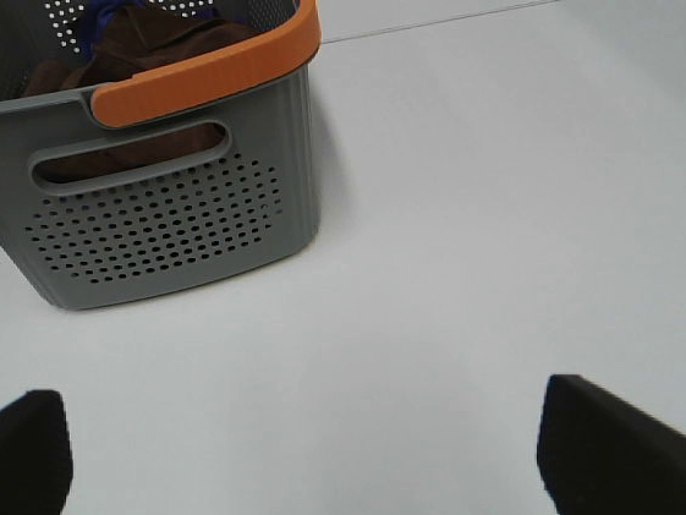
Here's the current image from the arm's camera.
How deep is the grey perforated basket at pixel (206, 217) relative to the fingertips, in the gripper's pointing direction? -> The grey perforated basket at pixel (206, 217): 305 millimetres.
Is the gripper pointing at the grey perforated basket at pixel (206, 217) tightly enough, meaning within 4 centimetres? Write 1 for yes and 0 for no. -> 0
